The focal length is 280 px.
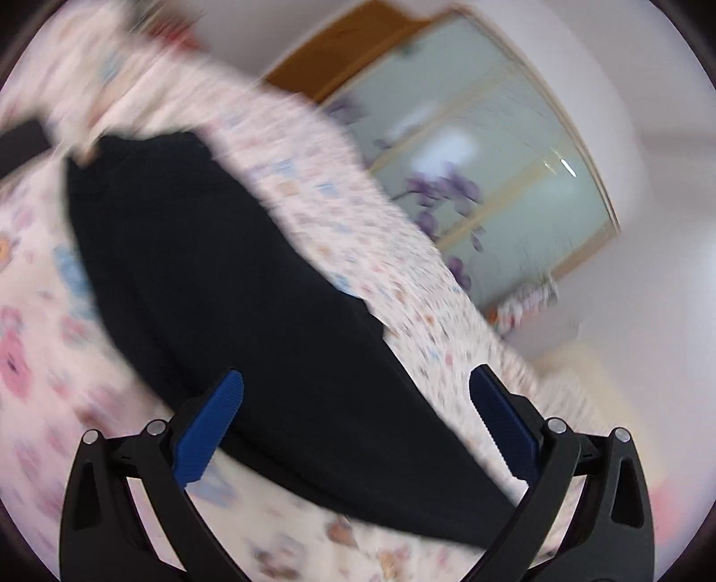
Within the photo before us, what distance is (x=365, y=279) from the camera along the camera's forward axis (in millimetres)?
487

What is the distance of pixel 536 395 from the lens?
3.564 feet

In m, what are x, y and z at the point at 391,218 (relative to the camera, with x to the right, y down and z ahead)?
(0.142, -0.305, 1.095)

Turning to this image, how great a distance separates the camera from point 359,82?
184.1 centimetres

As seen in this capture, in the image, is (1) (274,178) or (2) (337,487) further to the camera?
(1) (274,178)

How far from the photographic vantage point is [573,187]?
178.9 centimetres

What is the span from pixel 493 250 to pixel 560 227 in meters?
0.737

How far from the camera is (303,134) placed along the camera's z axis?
26.41 inches

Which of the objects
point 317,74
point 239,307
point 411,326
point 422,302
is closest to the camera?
point 239,307

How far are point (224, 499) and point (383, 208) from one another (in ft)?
3.527

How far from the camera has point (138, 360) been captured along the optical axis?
0.111 metres

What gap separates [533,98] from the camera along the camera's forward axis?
1.565 metres

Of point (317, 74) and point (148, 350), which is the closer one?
point (148, 350)

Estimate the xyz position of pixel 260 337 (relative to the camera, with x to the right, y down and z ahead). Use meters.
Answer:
(-0.074, 0.034, 0.201)

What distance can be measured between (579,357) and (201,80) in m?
2.107

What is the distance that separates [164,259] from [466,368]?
0.692m

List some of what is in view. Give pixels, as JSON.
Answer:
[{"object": "pink bear-print blanket", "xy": [36, 367]}, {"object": "wooden door", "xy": [358, 49]}]

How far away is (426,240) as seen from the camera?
1.360 m
